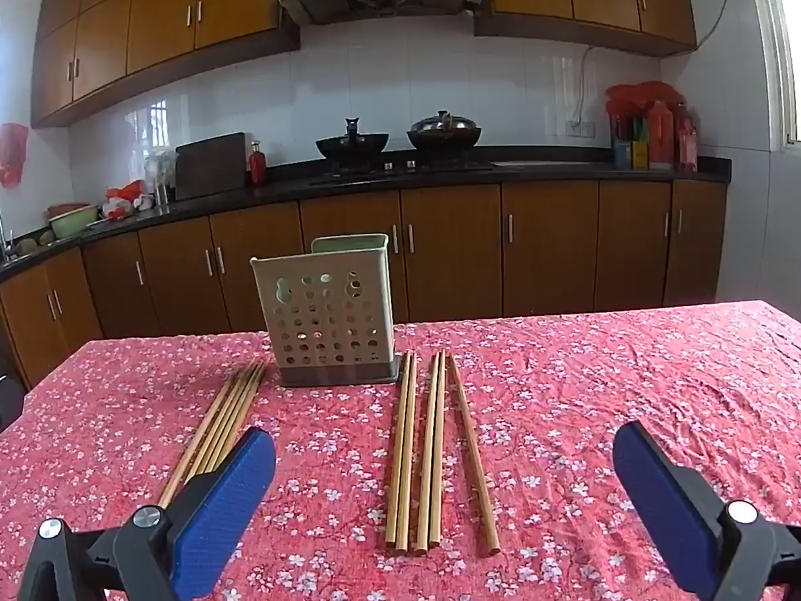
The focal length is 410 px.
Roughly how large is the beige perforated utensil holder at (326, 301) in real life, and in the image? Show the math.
Physical size: about 15.4 cm
Edge pixels: (318, 239), (330, 384)
Size in the image = sqrt((330 - 318)^2 + (384 - 239)^2) = 145 px
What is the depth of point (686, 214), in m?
1.58
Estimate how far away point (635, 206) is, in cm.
154.9
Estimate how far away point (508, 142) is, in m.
1.94
